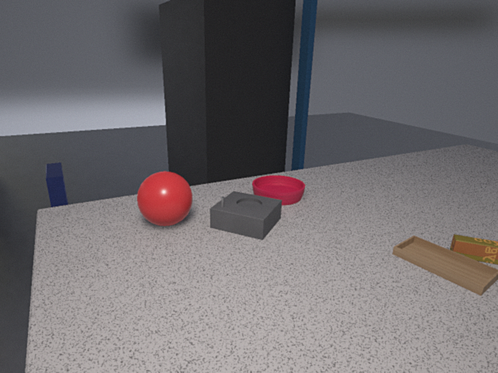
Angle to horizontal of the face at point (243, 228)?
90°
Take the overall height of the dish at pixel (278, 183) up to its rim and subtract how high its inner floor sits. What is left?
0.6 in
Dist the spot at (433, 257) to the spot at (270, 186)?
10.6 in
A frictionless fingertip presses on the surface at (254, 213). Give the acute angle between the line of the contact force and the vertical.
1°
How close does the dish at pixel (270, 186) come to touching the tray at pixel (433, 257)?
6.5 in
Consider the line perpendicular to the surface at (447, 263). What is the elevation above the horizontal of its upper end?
90°
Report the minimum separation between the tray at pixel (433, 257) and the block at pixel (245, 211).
5.8 in
